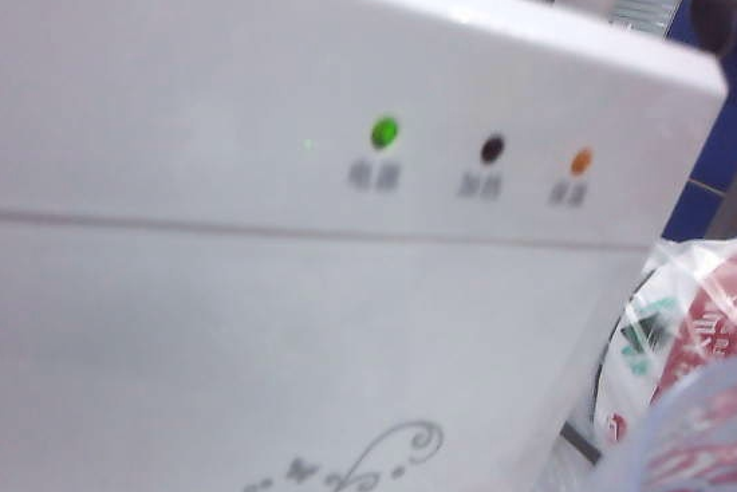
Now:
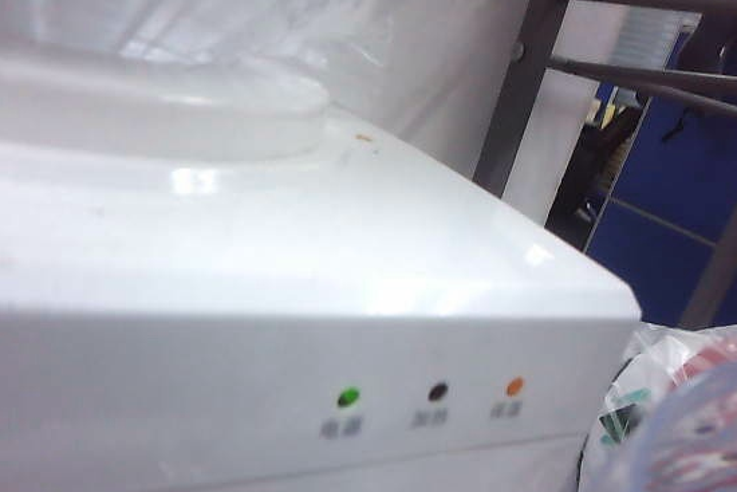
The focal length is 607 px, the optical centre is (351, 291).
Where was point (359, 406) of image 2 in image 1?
[398, 149]
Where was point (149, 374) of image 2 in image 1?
[125, 31]
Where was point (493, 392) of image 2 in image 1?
[556, 164]
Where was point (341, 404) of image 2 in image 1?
[375, 141]
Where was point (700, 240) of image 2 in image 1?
[710, 190]
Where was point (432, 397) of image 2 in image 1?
[484, 156]
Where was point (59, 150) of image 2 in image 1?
out of view
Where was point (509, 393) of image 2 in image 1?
[574, 170]
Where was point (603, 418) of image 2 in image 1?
[625, 329]
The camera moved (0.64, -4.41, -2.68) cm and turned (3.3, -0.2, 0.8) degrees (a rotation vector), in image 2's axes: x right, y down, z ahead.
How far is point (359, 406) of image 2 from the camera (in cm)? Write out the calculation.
Same point in image 1: (398, 149)
Lens distortion: small
Without the rotation = (398, 149) rotated by (-3.3, 0.2, -0.8) degrees = (398, 185)
Parallax in y = 185 − 406 = -221 px
Pixels from centre = 185 − 291 = -106 px
Depth = (focal length × move down − pixels from centre × move ahead) / parallax = (607 × (-4.41) − (-106) × (-2.68)) / (-221) = (-2676.87 − 284.08) / (-221) = -2960.95 / (-221) = 13.4 cm
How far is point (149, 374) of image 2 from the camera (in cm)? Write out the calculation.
Same point in image 1: (125, 31)
Lens distortion: small
Without the rotation = (125, 31) rotated by (-3.3, 0.2, -0.8) degrees = (129, 75)
Parallax in y = 75 − 374 = -299 px
Pixels from centre = 75 − 291 = -216 px
Depth = (focal length × move down − pixels from centre × move ahead) / parallax = (607 × (-4.41) − (-216) × (-2.68)) / (-299) = (-2676.87 − 578.88) / (-299) = -3255.75 / (-299) = 10.9 cm
